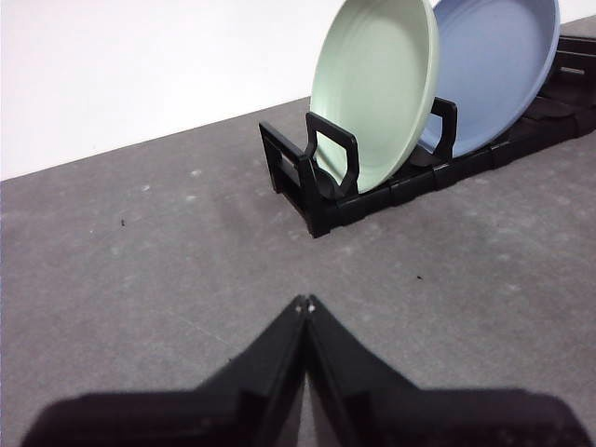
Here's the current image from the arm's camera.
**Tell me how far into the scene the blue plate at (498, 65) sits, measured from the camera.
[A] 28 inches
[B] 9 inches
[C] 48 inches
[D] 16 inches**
D

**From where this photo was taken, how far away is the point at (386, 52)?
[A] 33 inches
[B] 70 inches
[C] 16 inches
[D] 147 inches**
C

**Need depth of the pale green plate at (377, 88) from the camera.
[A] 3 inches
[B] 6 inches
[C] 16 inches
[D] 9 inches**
C

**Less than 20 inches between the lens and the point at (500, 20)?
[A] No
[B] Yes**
B

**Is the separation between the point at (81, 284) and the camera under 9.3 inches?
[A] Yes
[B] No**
B

